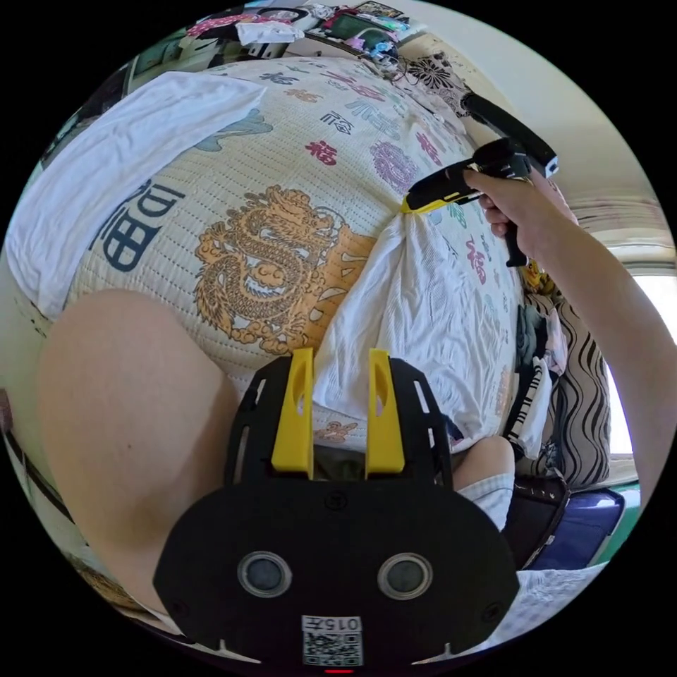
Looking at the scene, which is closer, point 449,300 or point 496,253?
point 449,300

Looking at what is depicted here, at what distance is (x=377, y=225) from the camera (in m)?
0.28

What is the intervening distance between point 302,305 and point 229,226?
12.1 centimetres

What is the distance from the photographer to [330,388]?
0.22 metres

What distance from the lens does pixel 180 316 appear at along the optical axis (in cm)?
15.5

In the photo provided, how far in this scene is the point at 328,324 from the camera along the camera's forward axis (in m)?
0.23

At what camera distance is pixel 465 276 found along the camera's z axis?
0.43 m

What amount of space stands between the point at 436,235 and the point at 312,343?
337 millimetres

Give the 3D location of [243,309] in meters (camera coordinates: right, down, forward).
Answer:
(-0.099, -0.037, 0.185)

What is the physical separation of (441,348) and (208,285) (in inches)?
15.11

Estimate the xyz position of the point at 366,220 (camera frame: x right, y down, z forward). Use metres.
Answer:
(0.038, -0.195, 0.273)

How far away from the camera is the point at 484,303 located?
0.47 metres

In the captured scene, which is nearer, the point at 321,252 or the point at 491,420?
the point at 321,252

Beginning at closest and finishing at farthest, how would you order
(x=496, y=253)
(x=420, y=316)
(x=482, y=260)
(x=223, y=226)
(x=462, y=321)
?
(x=223, y=226), (x=420, y=316), (x=462, y=321), (x=482, y=260), (x=496, y=253)

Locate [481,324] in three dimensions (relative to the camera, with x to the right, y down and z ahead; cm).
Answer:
(37.4, -5.6, 45.3)

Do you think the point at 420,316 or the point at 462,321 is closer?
the point at 420,316

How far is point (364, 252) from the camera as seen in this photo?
10.61 inches

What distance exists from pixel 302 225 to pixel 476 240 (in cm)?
60.7

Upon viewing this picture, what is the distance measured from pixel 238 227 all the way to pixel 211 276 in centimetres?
6.2

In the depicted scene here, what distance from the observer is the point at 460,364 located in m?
0.39

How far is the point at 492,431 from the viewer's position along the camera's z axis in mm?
582

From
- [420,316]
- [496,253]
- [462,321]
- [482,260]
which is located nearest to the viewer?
[420,316]

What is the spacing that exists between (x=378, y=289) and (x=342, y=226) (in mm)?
103
